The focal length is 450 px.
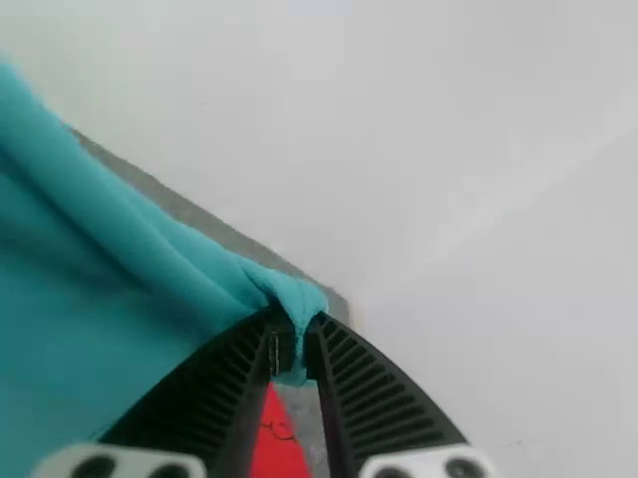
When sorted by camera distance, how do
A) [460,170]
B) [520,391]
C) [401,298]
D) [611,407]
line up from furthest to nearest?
[401,298], [460,170], [520,391], [611,407]

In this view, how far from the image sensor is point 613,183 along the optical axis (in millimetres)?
562

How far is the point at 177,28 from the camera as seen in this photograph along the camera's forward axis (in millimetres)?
480

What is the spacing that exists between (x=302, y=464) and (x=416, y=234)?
1.313ft

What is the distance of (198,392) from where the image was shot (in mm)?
93

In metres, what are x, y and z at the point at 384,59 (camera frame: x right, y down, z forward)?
(0.063, -0.206, 0.515)

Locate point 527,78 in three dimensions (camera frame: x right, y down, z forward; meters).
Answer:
(0.236, -0.192, 0.536)

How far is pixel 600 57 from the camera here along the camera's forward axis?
519 mm

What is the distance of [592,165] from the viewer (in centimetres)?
59.5

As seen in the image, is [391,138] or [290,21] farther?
[391,138]

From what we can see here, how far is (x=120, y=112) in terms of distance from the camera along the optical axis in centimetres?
53.8

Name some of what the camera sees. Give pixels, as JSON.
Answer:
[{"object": "teal shirt", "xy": [111, 290]}]

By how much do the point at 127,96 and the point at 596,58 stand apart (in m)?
0.547

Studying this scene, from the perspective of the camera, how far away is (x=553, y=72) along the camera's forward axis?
532 mm

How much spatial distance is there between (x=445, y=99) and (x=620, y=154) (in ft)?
0.782

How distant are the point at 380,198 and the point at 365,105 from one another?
6.09 inches

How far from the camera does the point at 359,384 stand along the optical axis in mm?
97
